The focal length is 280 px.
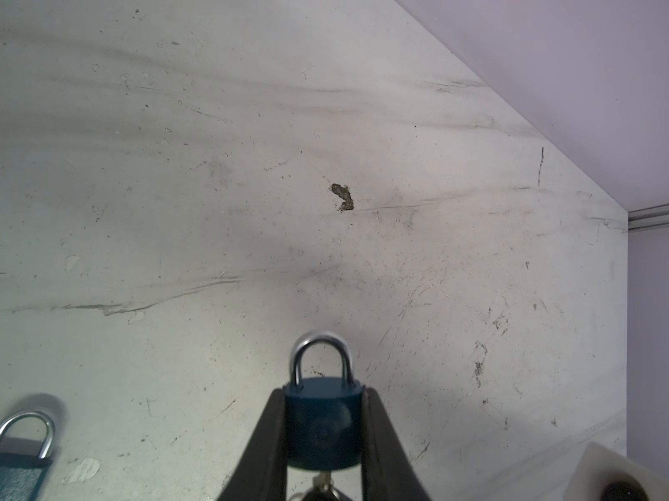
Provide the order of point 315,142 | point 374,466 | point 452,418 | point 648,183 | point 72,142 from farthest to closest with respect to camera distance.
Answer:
point 648,183, point 452,418, point 315,142, point 72,142, point 374,466

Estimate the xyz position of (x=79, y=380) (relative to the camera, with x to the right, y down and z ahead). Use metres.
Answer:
(-0.172, 0.082, 0.186)

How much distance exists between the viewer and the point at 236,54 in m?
0.27

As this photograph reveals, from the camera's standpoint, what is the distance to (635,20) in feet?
1.10

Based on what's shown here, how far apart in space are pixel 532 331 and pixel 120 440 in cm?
46.9

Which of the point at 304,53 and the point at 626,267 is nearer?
the point at 304,53

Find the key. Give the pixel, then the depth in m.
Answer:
[323, 481], 0.062 m

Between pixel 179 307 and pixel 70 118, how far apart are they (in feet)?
0.50

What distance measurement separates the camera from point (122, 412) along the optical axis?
0.19 metres

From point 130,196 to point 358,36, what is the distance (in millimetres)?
298

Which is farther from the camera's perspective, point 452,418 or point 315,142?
point 452,418

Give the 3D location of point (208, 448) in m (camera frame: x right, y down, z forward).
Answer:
(-0.096, 0.141, 0.214)

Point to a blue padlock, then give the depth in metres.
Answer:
(325, 427), 0.076 metres

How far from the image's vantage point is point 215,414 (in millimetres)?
219

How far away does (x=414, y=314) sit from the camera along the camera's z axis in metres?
0.32

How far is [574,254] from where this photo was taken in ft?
1.55

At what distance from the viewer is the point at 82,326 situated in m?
0.19

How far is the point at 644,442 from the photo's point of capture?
0.47m

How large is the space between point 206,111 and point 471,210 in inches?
12.99
